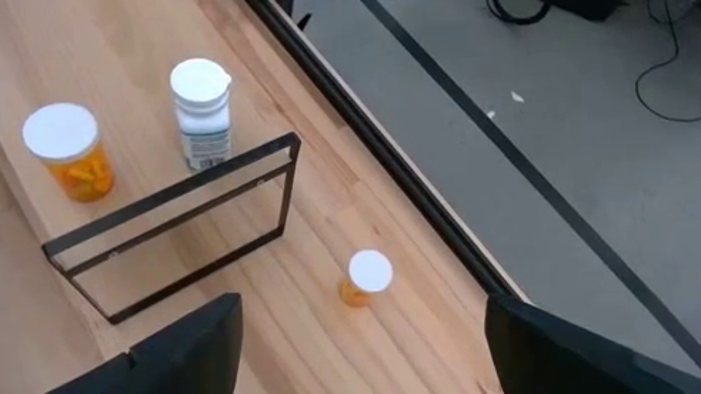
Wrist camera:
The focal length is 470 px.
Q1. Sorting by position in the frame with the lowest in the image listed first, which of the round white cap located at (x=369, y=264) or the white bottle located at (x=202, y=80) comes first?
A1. the round white cap

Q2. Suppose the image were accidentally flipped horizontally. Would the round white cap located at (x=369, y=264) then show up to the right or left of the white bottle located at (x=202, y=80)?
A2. left

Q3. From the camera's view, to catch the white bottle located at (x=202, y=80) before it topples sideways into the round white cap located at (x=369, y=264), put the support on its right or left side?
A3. right

